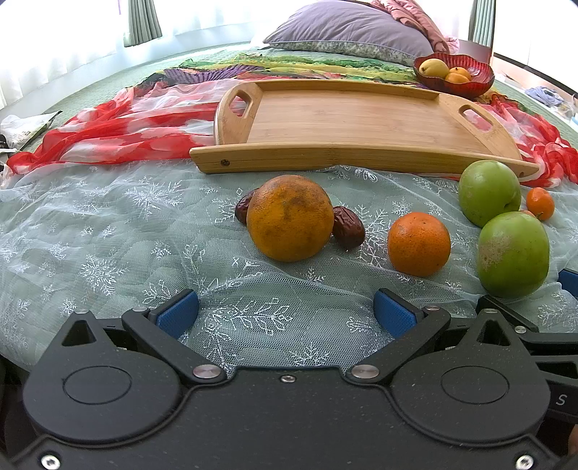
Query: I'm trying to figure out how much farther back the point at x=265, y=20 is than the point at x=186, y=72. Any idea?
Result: 0.764 m
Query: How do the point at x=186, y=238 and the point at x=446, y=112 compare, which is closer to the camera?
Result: the point at x=186, y=238
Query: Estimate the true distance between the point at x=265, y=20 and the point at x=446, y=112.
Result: 1.492 m
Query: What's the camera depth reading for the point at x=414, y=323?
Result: 0.092 m
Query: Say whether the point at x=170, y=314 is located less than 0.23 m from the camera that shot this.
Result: yes
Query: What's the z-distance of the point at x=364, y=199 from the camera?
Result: 0.202 m
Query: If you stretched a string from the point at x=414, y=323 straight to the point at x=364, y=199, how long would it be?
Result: 0.125 m
